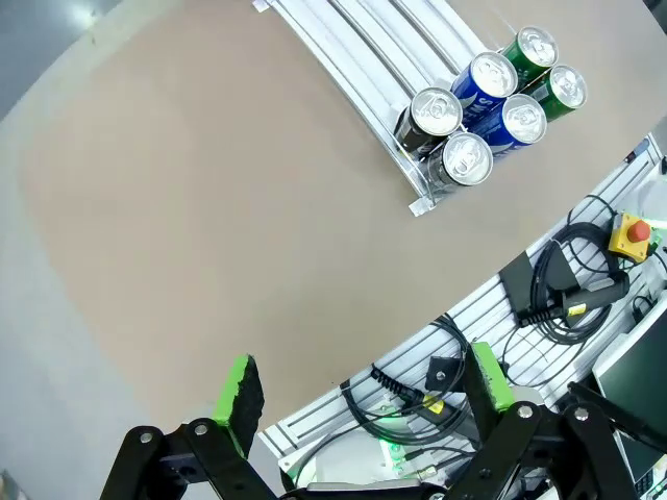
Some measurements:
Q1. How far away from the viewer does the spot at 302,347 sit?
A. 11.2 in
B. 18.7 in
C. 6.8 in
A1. B. 18.7 in

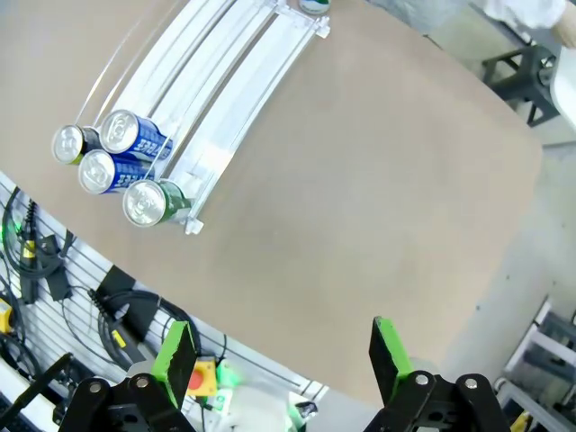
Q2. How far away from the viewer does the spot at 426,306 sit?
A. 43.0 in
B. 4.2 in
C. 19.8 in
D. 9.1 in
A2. C. 19.8 in

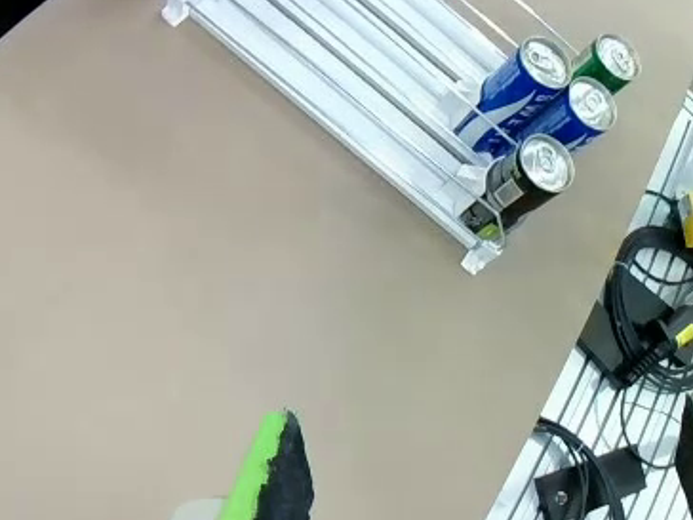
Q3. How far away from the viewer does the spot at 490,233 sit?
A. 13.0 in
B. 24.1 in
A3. B. 24.1 in

